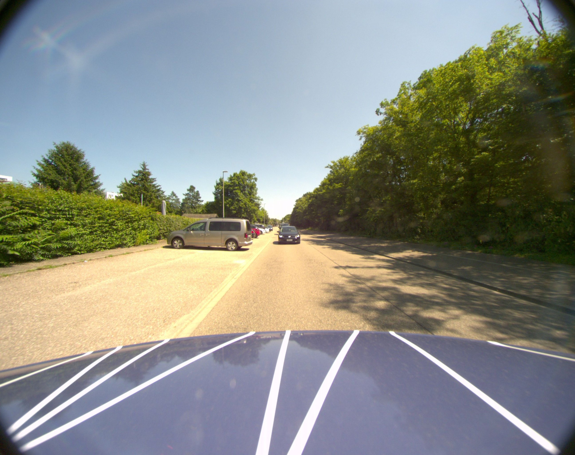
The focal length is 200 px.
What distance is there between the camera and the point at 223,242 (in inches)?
438

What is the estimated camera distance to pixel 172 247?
11084mm

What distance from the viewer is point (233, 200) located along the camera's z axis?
4585 cm

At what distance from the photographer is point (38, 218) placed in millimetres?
6865

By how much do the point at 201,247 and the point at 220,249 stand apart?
5.28 feet

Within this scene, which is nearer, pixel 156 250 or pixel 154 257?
pixel 154 257

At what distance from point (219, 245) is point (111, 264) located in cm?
465

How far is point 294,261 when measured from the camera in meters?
9.03

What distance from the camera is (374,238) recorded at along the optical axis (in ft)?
68.2

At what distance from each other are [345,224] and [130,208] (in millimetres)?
29807

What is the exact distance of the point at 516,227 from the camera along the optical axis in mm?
9255

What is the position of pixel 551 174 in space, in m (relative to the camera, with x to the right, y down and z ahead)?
(8.70, -1.84, 6.68)

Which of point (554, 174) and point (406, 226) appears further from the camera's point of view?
point (406, 226)

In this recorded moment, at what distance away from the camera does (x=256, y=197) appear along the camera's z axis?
4950 centimetres

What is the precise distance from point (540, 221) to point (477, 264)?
3.96 meters

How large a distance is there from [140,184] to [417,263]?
41405mm

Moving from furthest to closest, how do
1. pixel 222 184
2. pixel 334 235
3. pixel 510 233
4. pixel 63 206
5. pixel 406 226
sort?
1. pixel 222 184
2. pixel 334 235
3. pixel 406 226
4. pixel 510 233
5. pixel 63 206

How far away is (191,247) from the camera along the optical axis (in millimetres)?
11288

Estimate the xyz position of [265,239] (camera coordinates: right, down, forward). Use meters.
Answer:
(-2.65, 1.09, 23.29)

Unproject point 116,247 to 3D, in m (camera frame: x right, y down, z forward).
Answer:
(-8.71, 0.89, 10.22)

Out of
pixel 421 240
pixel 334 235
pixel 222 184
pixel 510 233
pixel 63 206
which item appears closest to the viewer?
pixel 63 206

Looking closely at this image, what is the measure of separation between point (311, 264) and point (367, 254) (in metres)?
5.10

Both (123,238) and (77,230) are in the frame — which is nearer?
(77,230)
